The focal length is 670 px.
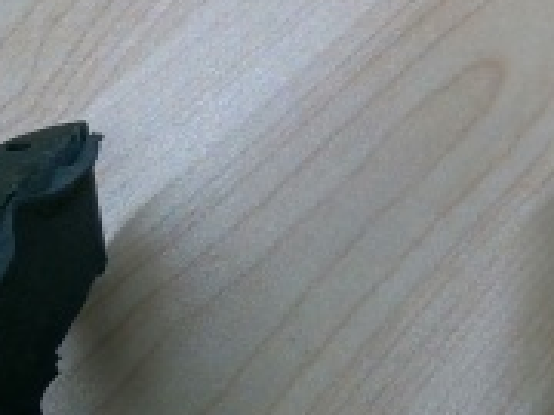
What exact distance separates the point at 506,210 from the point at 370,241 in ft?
0.07

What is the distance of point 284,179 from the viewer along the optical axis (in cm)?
10.7

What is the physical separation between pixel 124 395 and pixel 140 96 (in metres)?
0.05

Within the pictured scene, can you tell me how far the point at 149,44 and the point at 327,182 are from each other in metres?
0.04

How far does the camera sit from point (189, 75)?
0.375 ft

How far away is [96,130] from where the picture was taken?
0.366ft

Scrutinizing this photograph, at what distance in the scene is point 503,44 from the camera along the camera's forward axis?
0.374 feet

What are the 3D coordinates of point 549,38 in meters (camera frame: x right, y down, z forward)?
(0.048, -0.030, 0.114)

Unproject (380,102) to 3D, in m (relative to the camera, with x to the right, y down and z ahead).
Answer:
(0.017, -0.018, 0.111)

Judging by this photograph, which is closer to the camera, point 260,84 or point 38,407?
point 38,407

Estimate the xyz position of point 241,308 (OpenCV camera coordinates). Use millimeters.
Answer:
(-5, 15, 99)

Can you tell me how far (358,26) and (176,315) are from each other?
0.06 metres

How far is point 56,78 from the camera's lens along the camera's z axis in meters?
0.12

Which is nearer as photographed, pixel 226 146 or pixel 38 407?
pixel 38 407

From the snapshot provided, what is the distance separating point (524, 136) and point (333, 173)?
0.03 meters

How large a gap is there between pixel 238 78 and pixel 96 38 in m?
0.03

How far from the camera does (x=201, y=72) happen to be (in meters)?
0.11

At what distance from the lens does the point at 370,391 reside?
0.309 feet

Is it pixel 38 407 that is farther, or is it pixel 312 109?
pixel 312 109

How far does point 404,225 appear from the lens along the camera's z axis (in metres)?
0.10

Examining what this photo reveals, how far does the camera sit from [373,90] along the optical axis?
11.2 centimetres
